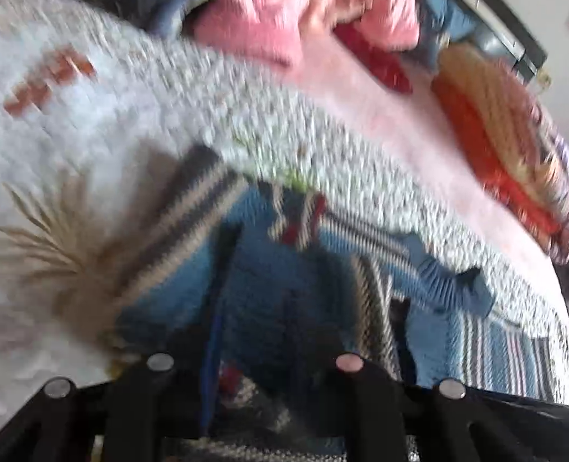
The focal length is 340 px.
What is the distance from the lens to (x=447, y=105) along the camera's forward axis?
2.989 feet

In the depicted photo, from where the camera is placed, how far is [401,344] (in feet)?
0.84

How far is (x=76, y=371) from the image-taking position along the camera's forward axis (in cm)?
13.6

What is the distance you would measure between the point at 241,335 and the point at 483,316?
331 mm

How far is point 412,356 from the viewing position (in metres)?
0.25

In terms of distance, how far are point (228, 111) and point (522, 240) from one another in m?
0.79

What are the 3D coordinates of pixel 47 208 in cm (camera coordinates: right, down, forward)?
(-14.3, -1.2, 16.9)

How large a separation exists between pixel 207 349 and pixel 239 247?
0.12 metres

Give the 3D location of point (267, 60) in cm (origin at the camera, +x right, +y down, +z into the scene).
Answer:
(-1.9, -22.6, 41.0)

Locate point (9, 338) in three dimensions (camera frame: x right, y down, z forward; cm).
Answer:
(-13.7, 5.7, 12.2)

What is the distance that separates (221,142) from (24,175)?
0.17 metres

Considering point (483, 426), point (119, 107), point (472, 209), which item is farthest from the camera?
point (472, 209)

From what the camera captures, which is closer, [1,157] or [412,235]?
[1,157]

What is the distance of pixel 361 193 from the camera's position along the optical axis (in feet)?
1.20

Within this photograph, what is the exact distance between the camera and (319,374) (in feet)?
0.26

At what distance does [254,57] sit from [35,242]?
355 millimetres

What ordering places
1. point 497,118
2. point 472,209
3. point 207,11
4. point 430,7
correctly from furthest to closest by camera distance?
point 430,7 > point 497,118 > point 472,209 > point 207,11

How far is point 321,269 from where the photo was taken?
22.6 centimetres

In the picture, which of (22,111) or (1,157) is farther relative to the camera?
(22,111)

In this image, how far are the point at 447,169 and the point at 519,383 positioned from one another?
1.447 ft

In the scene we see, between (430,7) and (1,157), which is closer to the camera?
(1,157)

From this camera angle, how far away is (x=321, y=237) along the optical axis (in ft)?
0.90

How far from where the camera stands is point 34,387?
0.12m
